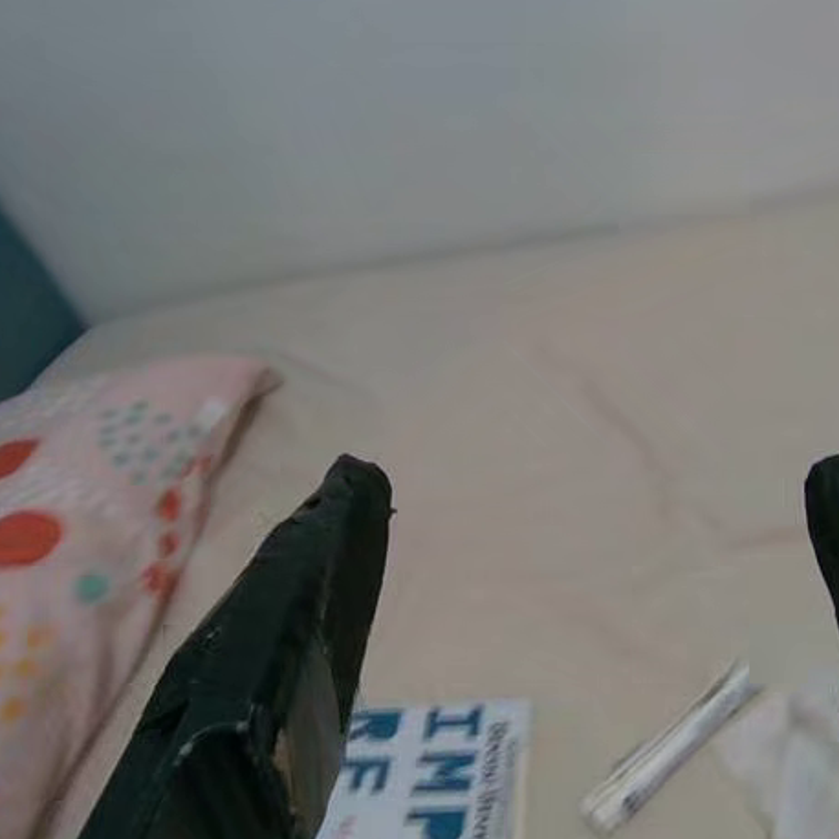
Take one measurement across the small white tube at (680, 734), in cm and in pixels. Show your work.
True span ≈ 14.1 cm
Endpoints: (590, 824), (747, 669)
Apparent span = √((747 − 590)² + (824 − 669)²) = 221 px
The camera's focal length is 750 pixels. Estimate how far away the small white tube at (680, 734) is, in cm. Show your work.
Distance = focal length × true span ÷ apparent span = 750 × 14.1 ÷ 221 = 47.9 cm
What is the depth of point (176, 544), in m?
0.685
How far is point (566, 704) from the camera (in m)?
0.507
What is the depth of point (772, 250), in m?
0.886
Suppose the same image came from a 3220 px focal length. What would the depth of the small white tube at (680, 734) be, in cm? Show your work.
Distance = focal length × true span ÷ apparent span = 3220 × 14.1 ÷ 221 = 205.4 cm
